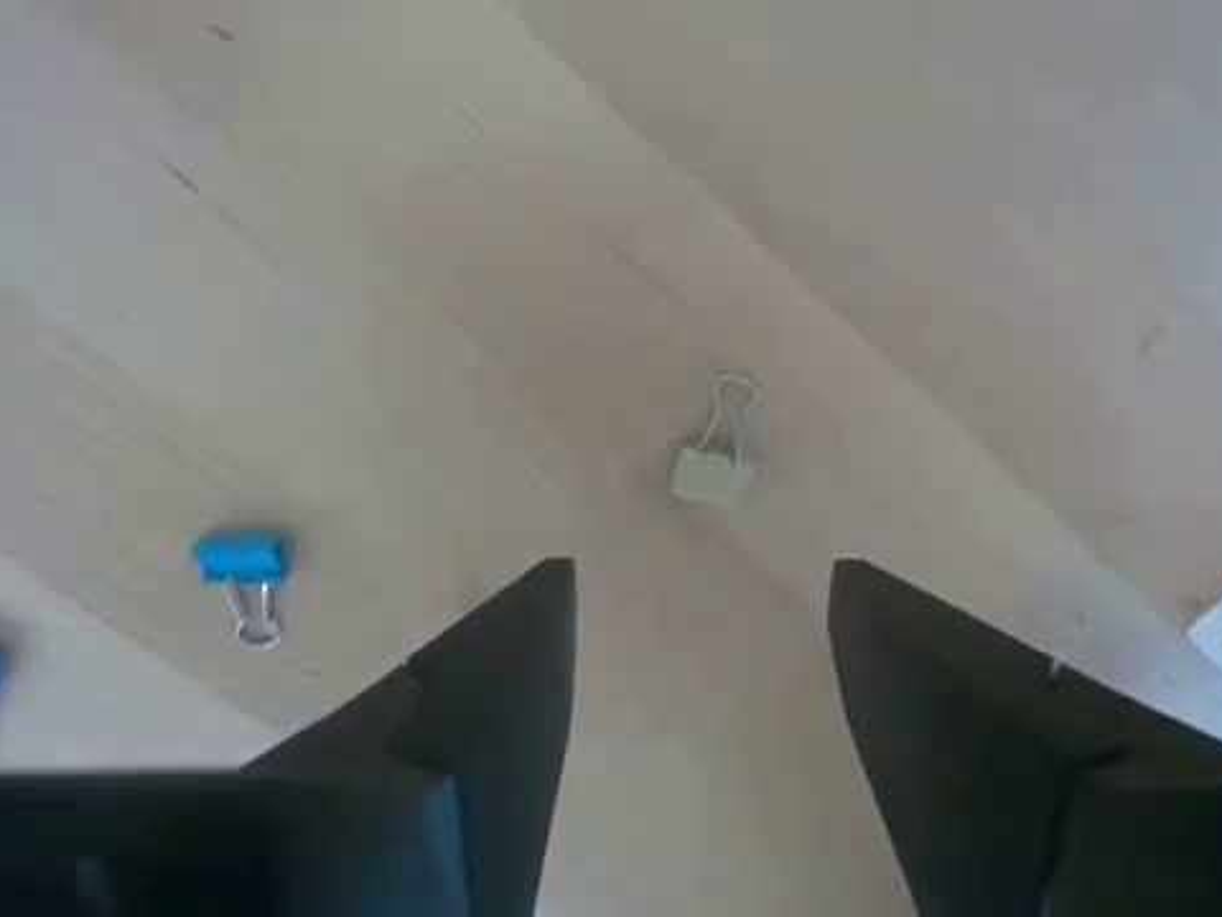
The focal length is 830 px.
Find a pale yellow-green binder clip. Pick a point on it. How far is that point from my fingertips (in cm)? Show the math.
Where the fingertips would meet: pixel (729, 602), depth ≈ 10.9 cm
Pale yellow-green binder clip: pixel (711, 467), depth ≈ 16.0 cm
Forward = object depth − fingertip depth = 16.0 − 10.9 = 5.1 cm
Right of the fingertips ≈ 0.1 cm
Down from the fingertips ≈ -1.7 cm
Distance = √(forward² + right² + down²) = √(5.1² + 0.1² + (-1.7)²) = 5.4 cm
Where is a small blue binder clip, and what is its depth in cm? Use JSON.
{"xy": [243, 559], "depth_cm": 15.8}
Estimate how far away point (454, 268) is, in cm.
15.1
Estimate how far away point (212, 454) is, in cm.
15.8
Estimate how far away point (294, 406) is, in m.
0.16
